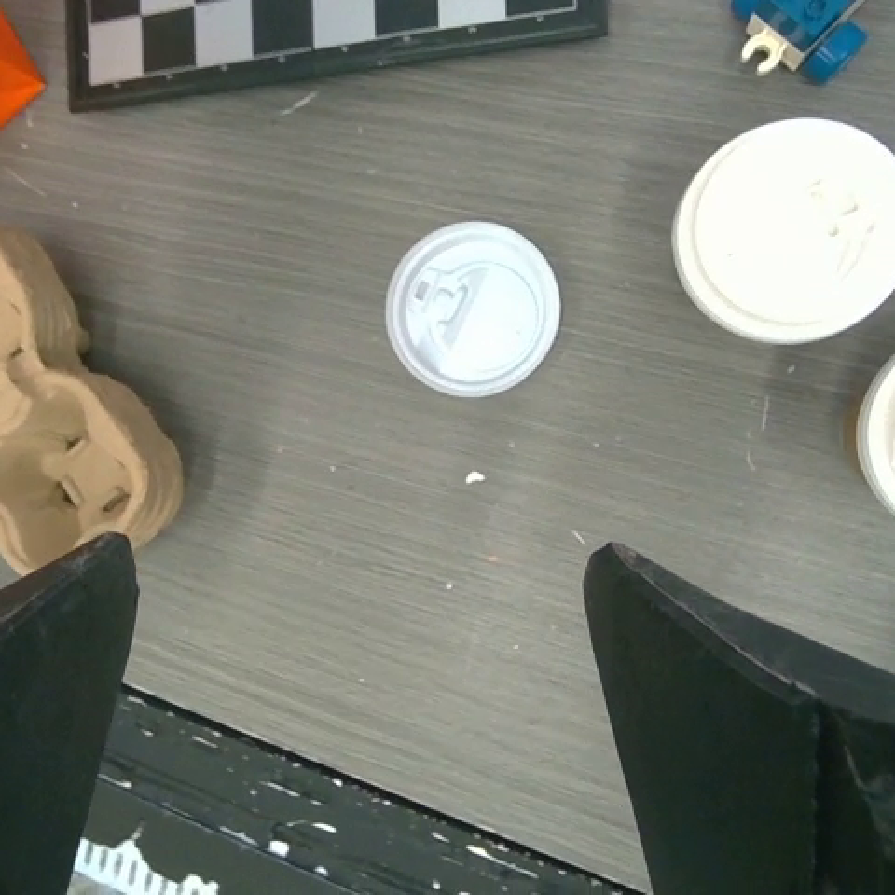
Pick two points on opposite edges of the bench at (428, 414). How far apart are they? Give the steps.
Actual size ≈ 42.1 cm
Opposite edges: (428, 66), (428, 804)
Size in pixels = 804 − 66 = 738 px
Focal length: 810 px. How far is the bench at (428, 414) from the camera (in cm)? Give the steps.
Distance from the camera = focal length × actual size ÷ size in pixels = 810 × 42.1 ÷ 738 = 46.2 cm
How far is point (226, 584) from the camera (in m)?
0.496
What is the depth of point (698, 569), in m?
0.424
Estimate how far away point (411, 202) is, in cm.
45.8
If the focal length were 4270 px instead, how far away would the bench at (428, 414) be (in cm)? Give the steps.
Distance from the camera = focal length × actual size ÷ size in pixels = 4270 × 42.1 ÷ 738 = 243.6 cm
